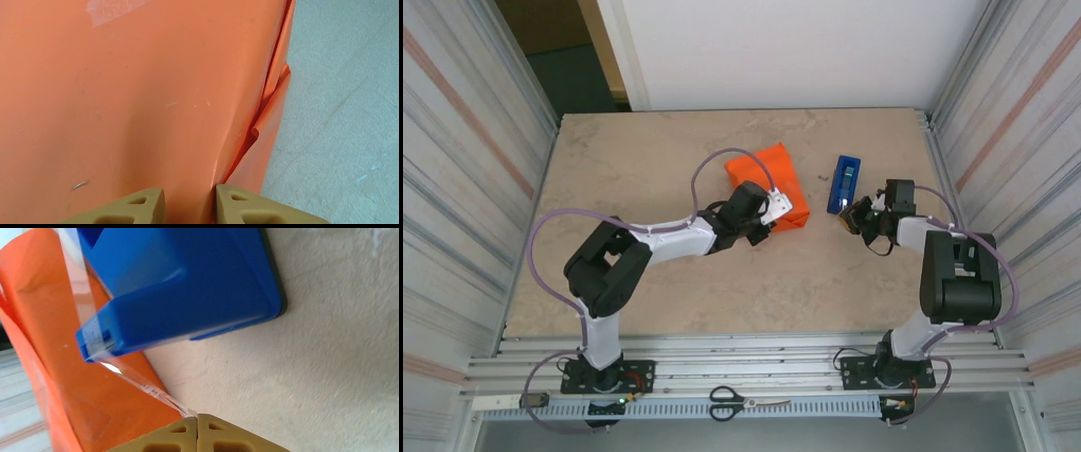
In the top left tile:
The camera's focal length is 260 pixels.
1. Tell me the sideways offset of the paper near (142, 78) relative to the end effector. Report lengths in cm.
1.8 cm left
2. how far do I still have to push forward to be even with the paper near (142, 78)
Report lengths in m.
0.028 m
